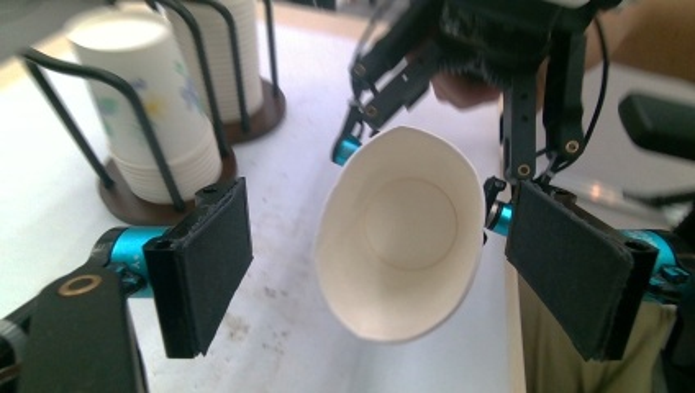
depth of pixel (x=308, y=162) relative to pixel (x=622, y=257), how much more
by 0.265 m
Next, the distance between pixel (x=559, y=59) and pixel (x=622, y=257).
Close to 0.121 m.
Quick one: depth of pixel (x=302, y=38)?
I'd estimate 0.485 m.
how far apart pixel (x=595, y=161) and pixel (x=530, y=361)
The distance is about 1.428 m.
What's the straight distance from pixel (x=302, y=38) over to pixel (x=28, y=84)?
Straight line: 0.311 m.
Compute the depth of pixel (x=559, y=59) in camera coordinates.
Maybe 0.154 m.
